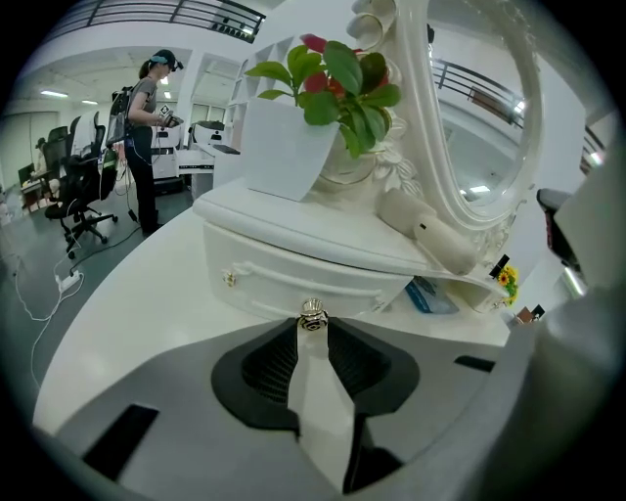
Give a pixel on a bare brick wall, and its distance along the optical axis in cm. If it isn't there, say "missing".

missing

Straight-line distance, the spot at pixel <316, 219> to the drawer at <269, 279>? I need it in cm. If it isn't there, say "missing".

5.4

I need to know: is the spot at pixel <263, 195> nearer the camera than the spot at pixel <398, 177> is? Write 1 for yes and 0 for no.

1

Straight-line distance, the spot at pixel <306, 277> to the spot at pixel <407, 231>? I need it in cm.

12.9

